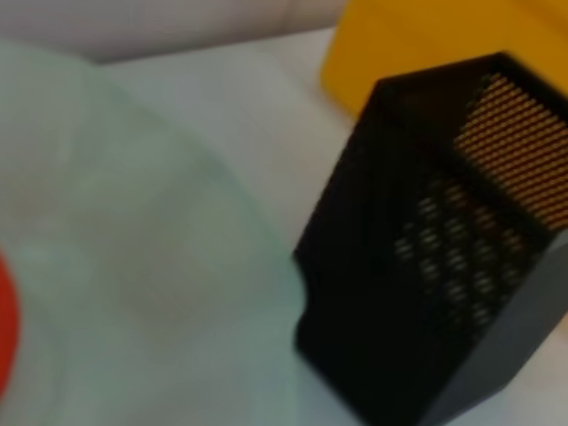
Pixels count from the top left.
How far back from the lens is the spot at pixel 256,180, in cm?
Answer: 41.2 cm
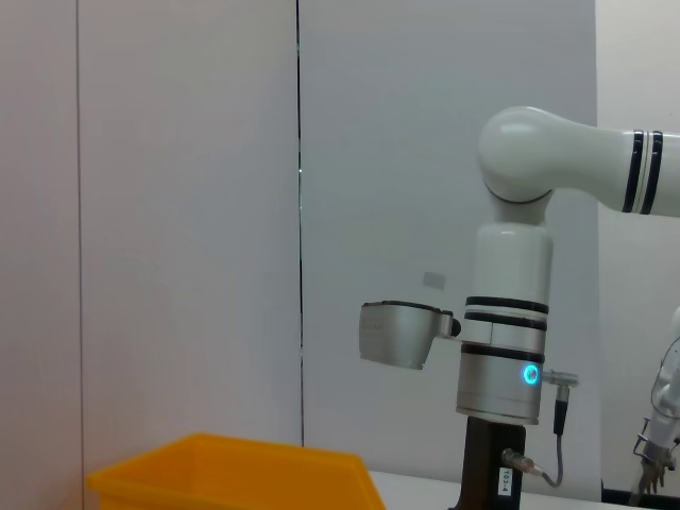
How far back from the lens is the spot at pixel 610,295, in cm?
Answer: 241.1 cm
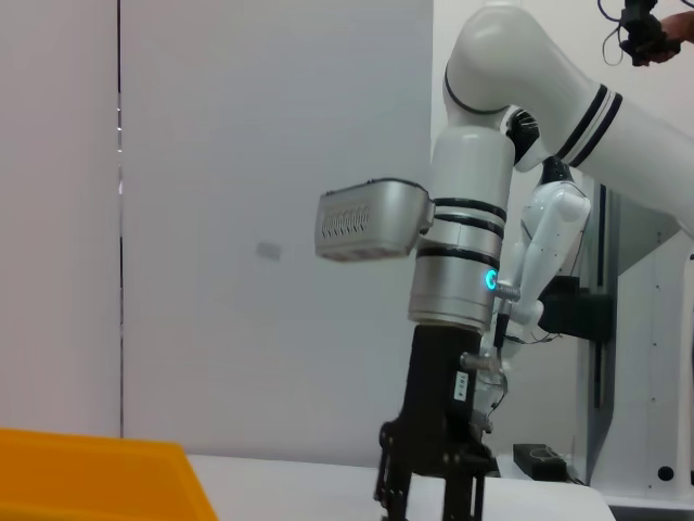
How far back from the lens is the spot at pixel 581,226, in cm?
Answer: 181.2 cm
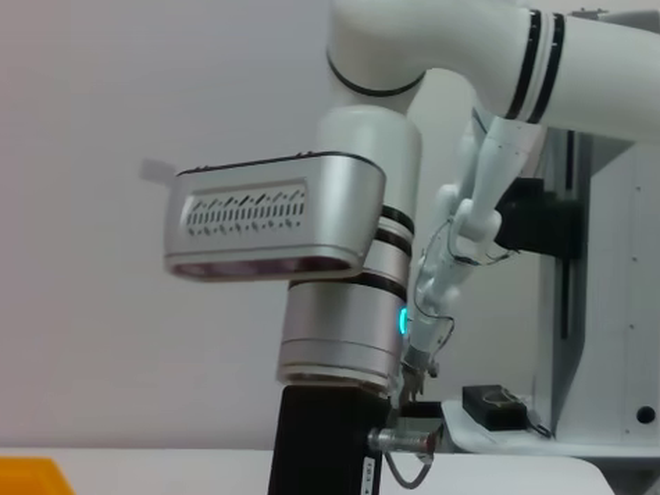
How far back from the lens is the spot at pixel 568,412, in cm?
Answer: 207.3 cm
